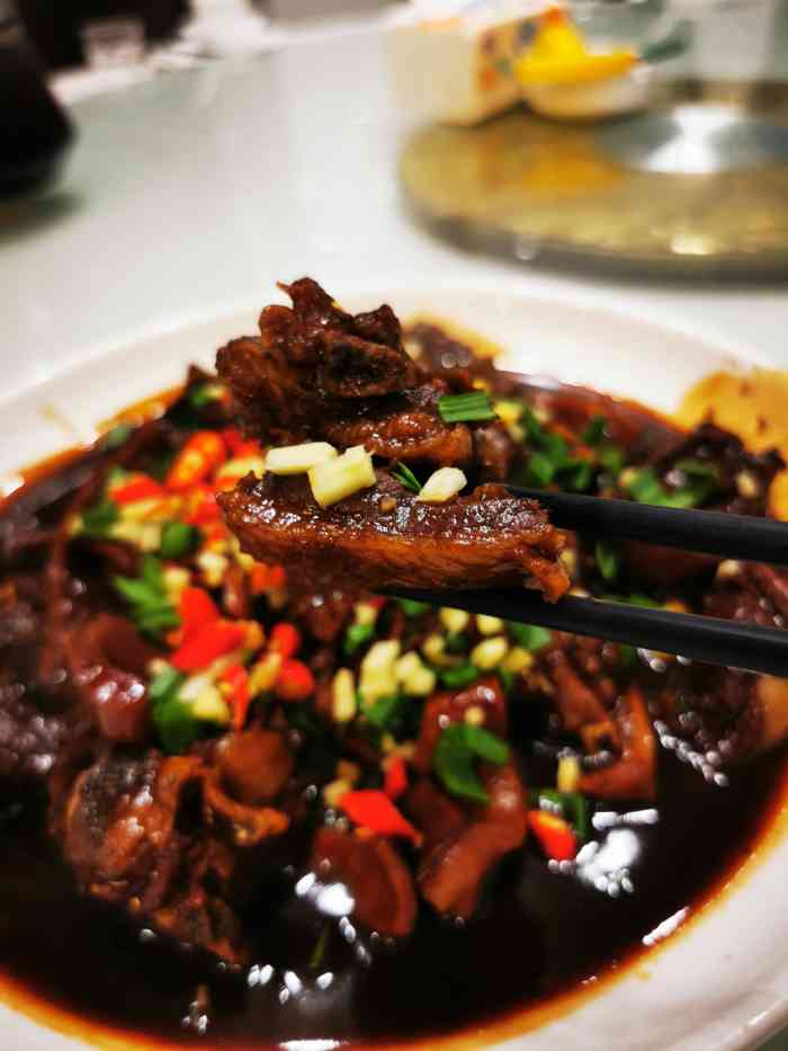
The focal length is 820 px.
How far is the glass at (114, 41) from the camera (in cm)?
100.0
